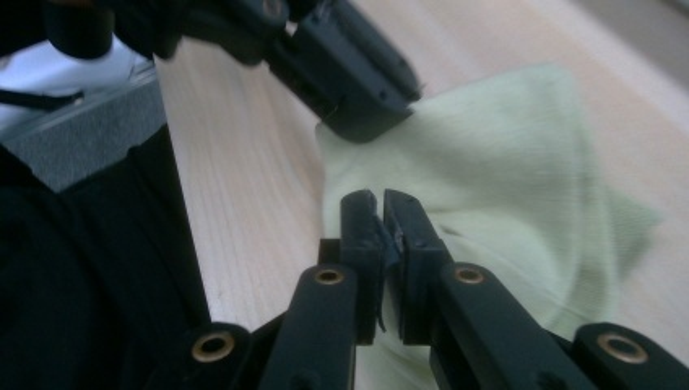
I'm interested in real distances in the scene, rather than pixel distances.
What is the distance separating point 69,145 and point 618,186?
1.341 metres

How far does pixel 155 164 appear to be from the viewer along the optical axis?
28.5cm

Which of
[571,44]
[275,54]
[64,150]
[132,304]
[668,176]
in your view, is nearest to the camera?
[275,54]

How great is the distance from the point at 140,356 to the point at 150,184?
12.7 cm

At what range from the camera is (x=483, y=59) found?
0.171 meters

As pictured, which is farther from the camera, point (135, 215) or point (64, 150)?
point (64, 150)

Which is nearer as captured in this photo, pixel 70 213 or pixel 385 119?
pixel 385 119

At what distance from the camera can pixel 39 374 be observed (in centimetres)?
19.4

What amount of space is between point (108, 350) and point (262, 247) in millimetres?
147

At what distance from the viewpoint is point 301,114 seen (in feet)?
0.562

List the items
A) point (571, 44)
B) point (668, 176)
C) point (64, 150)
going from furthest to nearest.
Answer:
point (64, 150), point (571, 44), point (668, 176)

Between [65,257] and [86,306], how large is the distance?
4.1 centimetres

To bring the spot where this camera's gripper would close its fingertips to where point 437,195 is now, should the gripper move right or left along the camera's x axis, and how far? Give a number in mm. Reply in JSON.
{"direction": "right", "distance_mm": 18}

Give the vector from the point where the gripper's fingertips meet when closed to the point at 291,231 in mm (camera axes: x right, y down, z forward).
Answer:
(-30, 8, 31)

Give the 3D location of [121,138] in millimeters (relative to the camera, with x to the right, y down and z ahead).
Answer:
(-667, -167, 1051)

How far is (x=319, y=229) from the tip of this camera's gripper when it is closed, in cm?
3.6

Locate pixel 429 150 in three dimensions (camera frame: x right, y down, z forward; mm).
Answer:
(25, -13, 101)

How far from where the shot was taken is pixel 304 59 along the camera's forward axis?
0.101m

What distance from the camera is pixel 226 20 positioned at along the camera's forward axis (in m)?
0.089

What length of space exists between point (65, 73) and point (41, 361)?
1.257 meters

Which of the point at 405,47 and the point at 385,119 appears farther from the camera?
the point at 405,47

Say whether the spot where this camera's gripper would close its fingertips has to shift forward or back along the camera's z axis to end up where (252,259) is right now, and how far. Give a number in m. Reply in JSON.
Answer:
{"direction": "forward", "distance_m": 0.028}

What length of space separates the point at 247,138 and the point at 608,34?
17.8 cm

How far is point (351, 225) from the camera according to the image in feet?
0.259

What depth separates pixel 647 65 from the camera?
15.4 cm

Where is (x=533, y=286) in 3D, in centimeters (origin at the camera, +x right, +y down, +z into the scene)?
(4.8, 2.3, 8.9)

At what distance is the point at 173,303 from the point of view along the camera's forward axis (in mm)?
229
